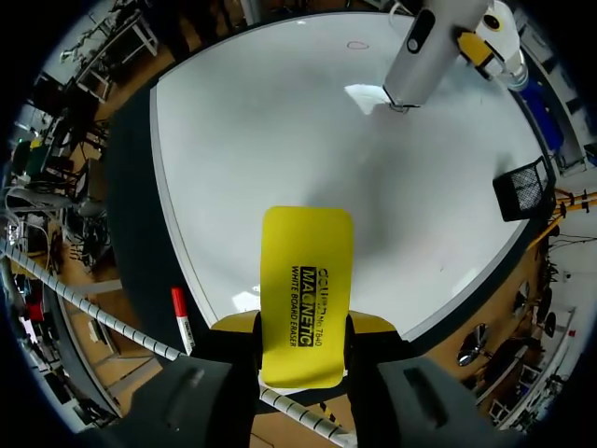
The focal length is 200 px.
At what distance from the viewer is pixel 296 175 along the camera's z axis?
0.667 feet

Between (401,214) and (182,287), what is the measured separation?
0.274 metres

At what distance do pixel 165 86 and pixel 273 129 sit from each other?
0.275 m

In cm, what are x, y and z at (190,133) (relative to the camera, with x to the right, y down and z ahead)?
(-15.3, -12.9, 21.4)

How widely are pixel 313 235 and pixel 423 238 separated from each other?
0.165 meters

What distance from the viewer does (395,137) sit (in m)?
0.203

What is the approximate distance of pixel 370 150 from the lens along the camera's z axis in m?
0.203

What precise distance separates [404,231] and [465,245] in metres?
0.104

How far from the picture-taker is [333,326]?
9.0 cm

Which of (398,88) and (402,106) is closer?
(398,88)

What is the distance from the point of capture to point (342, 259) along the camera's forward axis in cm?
9.4

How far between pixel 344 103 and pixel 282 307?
23.8 cm

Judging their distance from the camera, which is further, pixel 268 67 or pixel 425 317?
pixel 268 67

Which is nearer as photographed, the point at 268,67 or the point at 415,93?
the point at 415,93

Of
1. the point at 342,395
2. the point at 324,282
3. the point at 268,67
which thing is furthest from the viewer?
the point at 268,67

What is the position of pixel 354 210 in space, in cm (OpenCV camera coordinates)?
(5.3, -1.9, 19.9)

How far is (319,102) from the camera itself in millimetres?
210

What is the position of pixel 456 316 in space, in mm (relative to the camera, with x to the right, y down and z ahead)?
(210, 121, 188)

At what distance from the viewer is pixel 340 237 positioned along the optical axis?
0.313ft

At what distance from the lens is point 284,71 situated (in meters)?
0.216

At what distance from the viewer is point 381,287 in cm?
19.3

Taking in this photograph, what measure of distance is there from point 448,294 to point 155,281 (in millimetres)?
387

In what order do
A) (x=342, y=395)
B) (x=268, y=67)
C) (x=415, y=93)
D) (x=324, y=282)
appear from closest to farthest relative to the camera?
1. (x=324, y=282)
2. (x=415, y=93)
3. (x=342, y=395)
4. (x=268, y=67)
